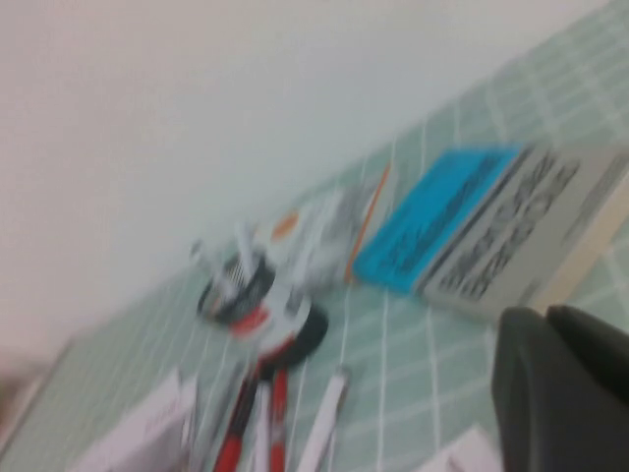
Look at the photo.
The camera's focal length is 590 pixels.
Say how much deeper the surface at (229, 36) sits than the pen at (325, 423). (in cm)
26.3 cm.
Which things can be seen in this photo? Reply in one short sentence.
There are several pens or markers, a blue and grey flat item, a black, white and red object, some white items, a checked cloth and part of a dark gripper.
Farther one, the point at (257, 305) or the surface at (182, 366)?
The surface at (182, 366).
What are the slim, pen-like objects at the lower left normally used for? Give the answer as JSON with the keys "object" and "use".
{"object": "pens or markers", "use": "writing or drawing"}
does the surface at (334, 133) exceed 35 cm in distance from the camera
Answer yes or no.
Yes.
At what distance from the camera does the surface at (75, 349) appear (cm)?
119.6 cm.
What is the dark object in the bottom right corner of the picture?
Part of the gripper
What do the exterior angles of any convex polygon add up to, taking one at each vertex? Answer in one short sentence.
They always add up to 360 degrees.
